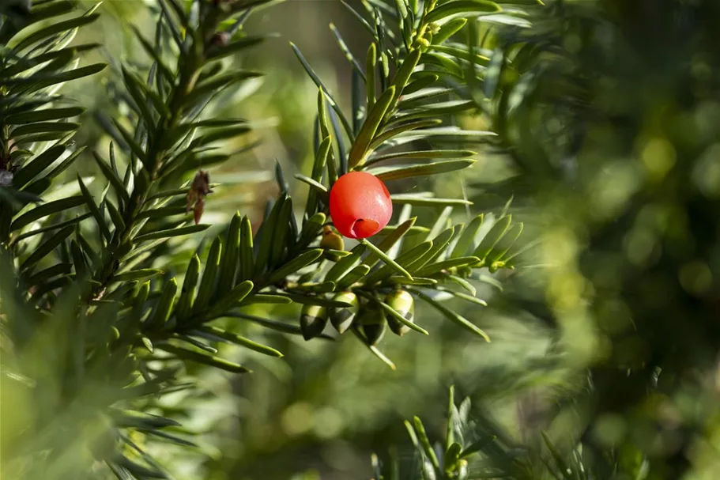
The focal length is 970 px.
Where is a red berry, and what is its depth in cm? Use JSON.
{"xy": [360, 205], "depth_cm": 14.3}
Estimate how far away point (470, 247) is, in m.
0.169
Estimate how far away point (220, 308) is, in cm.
15.1
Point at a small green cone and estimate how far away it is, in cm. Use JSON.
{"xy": [401, 308], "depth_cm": 15.3}
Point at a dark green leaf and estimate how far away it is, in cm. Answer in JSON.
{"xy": [420, 169], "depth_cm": 15.6}
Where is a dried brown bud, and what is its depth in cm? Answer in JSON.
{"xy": [198, 194], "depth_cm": 14.5}
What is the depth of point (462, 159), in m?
0.152
